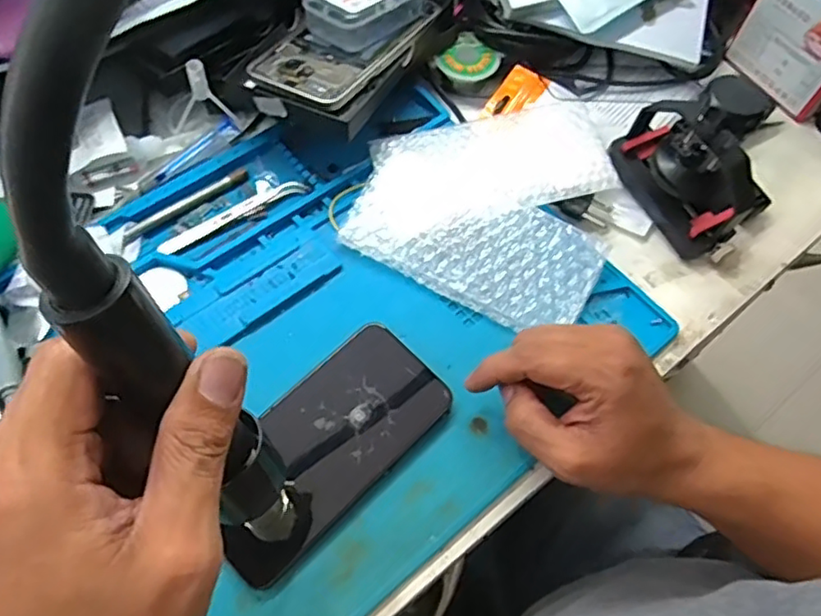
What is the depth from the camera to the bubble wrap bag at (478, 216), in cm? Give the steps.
Edges: (339, 241), (596, 241)
True span parallel to the image plane ≈ 19.0 cm
Apparent span = 596 − 339 = 257 px
Focal length ≈ 630 px
Distance from the camera = focal length × true span ÷ apparent span = 630 × 19.0 ÷ 257 = 46.6 cm
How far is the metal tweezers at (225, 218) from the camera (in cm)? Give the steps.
Edges: (157, 250), (303, 183)
True span parallel to the image plane ≈ 11.7 cm
Apparent span = √((303 − 157)² + (250 − 183)²) = 161 px
Distance from the camera = focal length × true span ÷ apparent span = 630 × 11.7 ÷ 161 = 45.8 cm
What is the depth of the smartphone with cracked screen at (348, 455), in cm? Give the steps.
Edges: (224, 553), (419, 359)
True span parallel to the image plane ≈ 16.6 cm
Apparent span = √((419 − 224)² + (553 − 359)²) = 275 px
Distance from the camera = focal length × true span ÷ apparent span = 630 × 16.6 ÷ 275 = 38.0 cm
